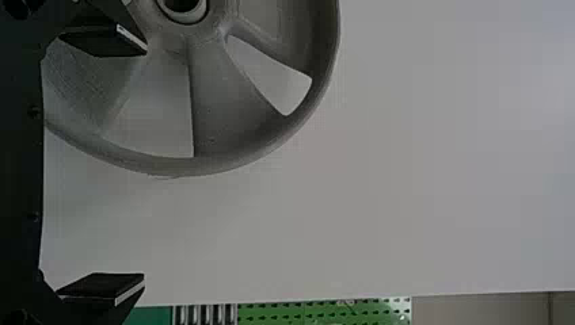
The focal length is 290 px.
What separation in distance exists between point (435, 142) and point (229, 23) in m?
0.289

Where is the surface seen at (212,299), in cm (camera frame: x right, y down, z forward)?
(-8.7, 15.4, 33.2)

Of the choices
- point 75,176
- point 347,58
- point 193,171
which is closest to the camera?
point 193,171

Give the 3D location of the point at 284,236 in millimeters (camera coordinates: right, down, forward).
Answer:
(-6, 84, 347)

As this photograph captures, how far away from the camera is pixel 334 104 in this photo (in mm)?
360

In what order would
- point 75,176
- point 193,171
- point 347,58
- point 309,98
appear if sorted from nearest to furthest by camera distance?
point 193,171 < point 309,98 < point 75,176 < point 347,58

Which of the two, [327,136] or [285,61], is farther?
[327,136]

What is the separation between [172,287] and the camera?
326 millimetres

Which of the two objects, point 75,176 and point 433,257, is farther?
point 433,257

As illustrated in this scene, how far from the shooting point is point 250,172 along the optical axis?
343 mm

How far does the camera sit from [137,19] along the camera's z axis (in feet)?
0.744

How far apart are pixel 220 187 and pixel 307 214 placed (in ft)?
0.351

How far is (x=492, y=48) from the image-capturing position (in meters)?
0.396

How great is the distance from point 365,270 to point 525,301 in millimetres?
1726

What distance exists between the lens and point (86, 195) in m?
0.315

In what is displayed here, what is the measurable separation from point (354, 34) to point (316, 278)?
30.5 cm

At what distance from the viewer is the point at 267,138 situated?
0.264 metres

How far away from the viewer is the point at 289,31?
28.7 cm

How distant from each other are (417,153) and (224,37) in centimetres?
26.9

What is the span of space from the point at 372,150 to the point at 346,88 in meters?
0.084

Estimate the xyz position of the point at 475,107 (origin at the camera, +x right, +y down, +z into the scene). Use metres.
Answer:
(0.250, -0.077, 0.389)

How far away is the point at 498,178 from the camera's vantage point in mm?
392

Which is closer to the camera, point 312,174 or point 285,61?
point 285,61
